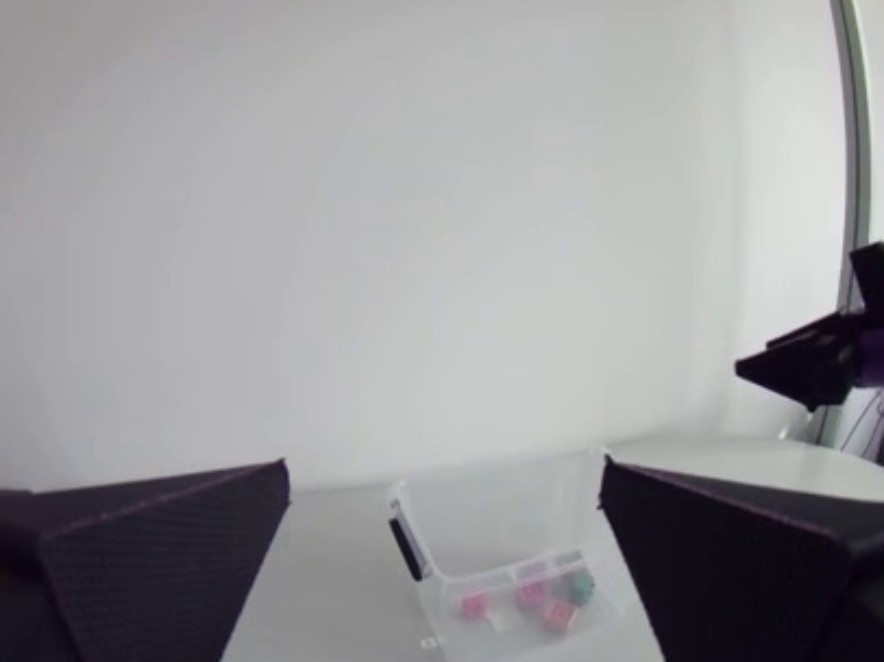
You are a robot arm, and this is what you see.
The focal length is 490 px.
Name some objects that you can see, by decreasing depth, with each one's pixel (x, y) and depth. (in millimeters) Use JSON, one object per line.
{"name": "pink cube", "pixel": [560, 615], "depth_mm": 492}
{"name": "pink cube", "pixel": [532, 595], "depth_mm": 435}

